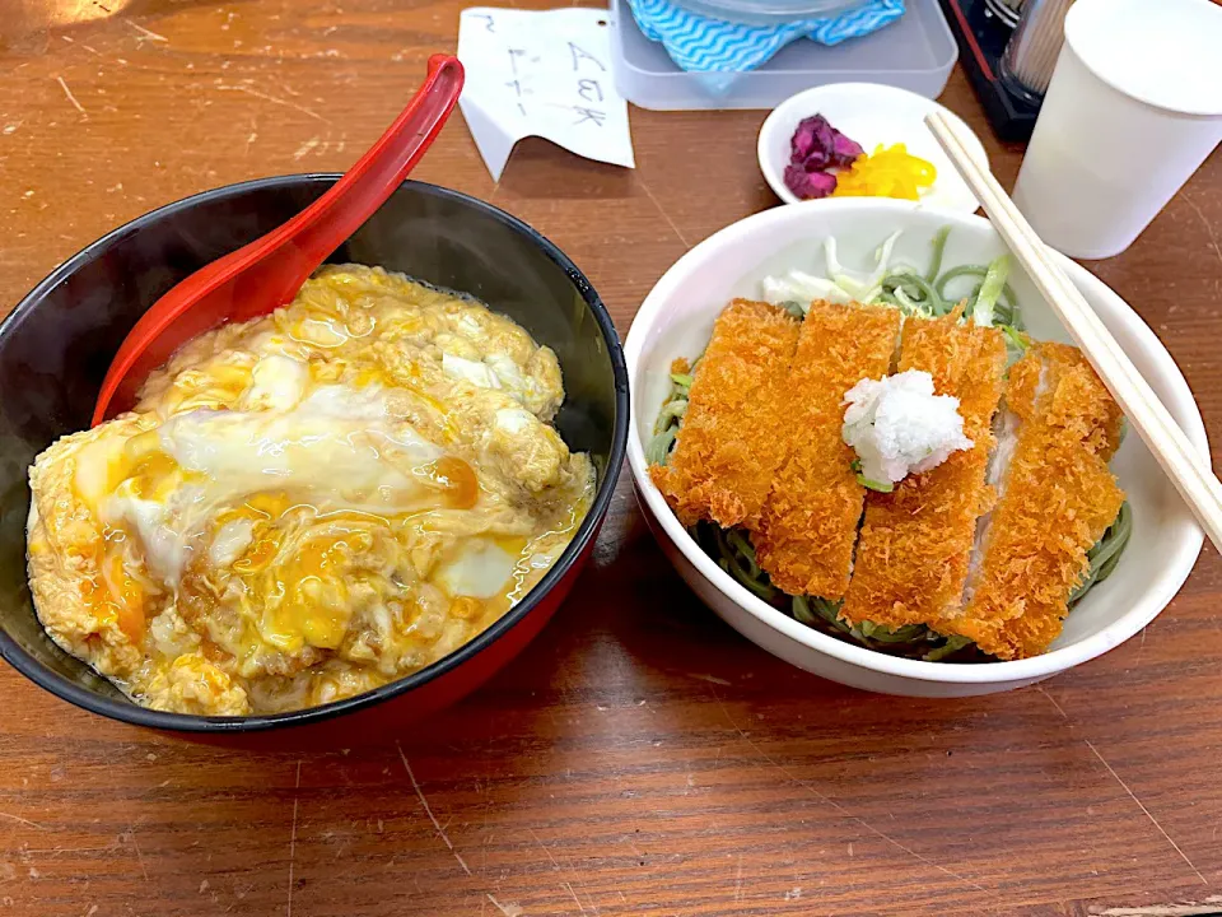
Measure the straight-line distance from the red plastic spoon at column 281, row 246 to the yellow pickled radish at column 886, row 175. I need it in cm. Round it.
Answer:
24 cm
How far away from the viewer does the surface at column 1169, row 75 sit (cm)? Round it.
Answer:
42 cm
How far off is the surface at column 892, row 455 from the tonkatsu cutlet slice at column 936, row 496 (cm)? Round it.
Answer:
2 cm
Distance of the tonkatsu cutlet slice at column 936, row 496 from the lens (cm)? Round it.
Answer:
34 cm
